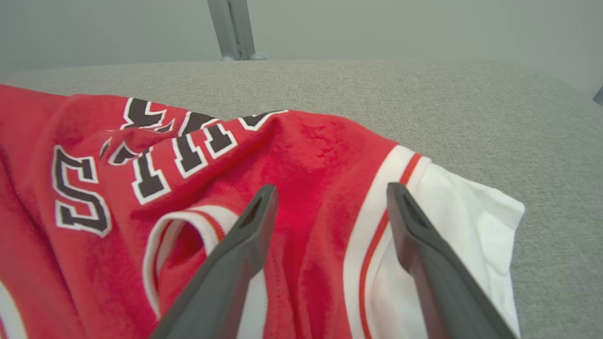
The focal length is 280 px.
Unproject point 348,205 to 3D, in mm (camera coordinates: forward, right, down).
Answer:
(119, 21, 16)

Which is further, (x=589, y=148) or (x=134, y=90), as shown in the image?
(x=134, y=90)

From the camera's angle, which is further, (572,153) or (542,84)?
(542,84)

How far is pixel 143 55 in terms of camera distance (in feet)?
2.001

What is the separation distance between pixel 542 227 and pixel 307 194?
142 mm

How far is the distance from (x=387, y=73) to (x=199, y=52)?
470mm

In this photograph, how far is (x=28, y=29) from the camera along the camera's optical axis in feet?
1.857

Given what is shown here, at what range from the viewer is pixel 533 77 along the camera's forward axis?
0.941 ft

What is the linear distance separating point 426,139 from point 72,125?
0.241 meters

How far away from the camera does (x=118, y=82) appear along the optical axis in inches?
11.11

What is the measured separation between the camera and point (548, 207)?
0.159 metres

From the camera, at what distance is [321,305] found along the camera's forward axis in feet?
0.364

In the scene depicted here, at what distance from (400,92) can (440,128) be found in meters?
0.059

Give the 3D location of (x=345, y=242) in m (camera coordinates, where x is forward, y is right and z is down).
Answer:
(0.116, 0.019, 0.031)

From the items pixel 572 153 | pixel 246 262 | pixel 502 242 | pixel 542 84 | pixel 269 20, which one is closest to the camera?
pixel 246 262

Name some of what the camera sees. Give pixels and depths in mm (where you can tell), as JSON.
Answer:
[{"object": "white sleeve", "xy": [466, 209]}, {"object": "garment", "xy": [103, 165], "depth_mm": 141}]

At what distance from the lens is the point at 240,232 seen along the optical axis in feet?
0.268

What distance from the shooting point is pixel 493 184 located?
17.3cm
